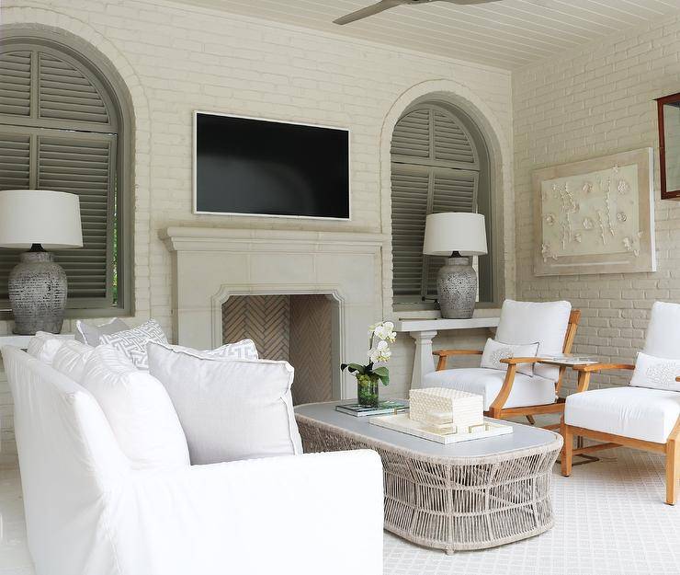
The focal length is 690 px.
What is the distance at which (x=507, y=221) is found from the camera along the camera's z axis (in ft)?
21.3

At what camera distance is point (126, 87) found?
4.79 metres

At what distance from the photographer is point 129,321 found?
4.74 metres

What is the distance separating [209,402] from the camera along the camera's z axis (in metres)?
2.00

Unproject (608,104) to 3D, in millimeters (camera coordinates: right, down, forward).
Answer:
(2207, -1501, 5629)

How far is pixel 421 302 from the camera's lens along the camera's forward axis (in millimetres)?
6277

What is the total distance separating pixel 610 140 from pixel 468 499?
3877mm

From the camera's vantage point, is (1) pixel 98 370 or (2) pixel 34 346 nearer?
(1) pixel 98 370

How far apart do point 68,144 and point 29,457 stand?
116 inches

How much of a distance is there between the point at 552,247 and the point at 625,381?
131 centimetres

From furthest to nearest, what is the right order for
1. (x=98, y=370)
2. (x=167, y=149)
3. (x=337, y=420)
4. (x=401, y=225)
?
(x=401, y=225) > (x=167, y=149) > (x=337, y=420) > (x=98, y=370)

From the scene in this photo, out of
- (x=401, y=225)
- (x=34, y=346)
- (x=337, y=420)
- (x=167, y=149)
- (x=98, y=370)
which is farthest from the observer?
(x=401, y=225)

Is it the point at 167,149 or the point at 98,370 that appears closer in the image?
the point at 98,370

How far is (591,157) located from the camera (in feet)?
18.9

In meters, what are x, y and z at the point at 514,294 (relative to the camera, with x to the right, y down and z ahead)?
(1.66, 0.07, 6.54)

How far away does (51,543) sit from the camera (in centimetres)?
205

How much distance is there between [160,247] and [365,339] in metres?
1.76

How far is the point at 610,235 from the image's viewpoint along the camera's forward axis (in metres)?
5.52

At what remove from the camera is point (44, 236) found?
13.4 ft

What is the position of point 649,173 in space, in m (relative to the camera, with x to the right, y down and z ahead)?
(2.37, -0.87, 5.25)

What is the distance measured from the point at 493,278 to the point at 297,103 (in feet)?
8.31

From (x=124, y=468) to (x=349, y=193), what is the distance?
4.21 m
